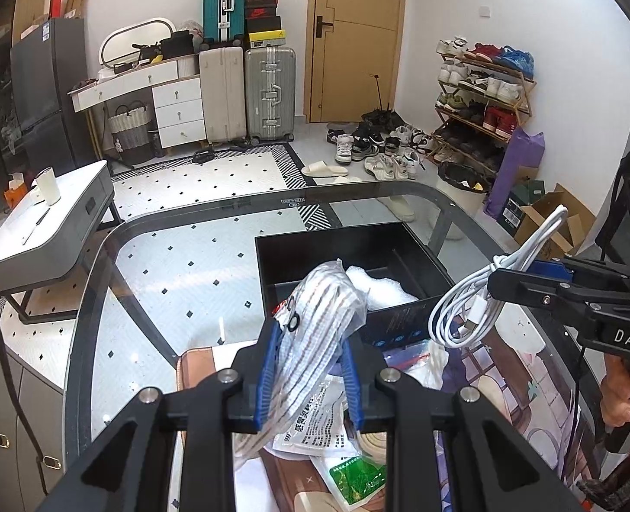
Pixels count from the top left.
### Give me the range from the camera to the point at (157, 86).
1.260 m

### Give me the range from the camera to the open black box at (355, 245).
0.305 m

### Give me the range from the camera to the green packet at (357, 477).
0.153 m

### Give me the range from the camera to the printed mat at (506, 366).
0.234 m

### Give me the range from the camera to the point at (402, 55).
1.926 m

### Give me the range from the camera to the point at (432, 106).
1.858 m

